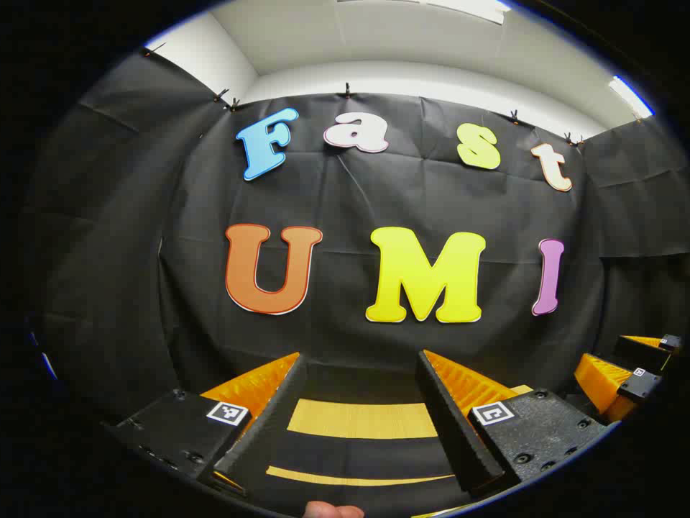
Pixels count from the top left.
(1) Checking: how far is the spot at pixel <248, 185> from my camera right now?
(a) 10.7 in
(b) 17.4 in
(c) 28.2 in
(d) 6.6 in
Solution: c
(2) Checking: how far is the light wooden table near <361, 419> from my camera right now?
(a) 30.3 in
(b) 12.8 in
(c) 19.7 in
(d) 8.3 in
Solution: c
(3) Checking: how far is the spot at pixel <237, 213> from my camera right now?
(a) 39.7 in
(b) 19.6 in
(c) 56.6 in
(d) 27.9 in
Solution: d
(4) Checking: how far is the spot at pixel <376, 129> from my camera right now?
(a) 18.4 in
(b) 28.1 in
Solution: b
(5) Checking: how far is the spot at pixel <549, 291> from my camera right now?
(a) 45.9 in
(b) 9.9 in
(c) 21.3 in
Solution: c
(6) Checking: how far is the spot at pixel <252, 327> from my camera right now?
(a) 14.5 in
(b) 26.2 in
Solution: b
